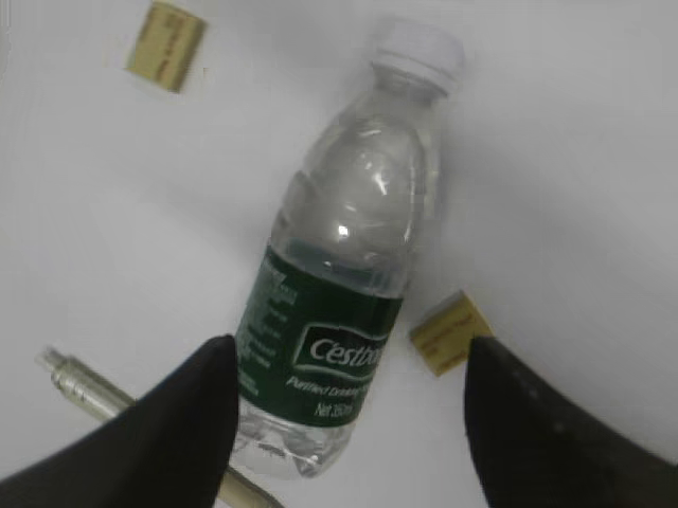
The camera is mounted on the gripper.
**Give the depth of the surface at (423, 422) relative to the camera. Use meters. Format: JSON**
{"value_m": 0.246}

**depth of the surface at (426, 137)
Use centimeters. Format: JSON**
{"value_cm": 18.4}

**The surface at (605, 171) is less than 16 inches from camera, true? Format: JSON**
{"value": true}

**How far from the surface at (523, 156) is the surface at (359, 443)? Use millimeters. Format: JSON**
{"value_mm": 152}

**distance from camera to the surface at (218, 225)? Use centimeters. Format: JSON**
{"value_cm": 23.3}

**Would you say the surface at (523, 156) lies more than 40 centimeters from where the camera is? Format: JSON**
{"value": false}

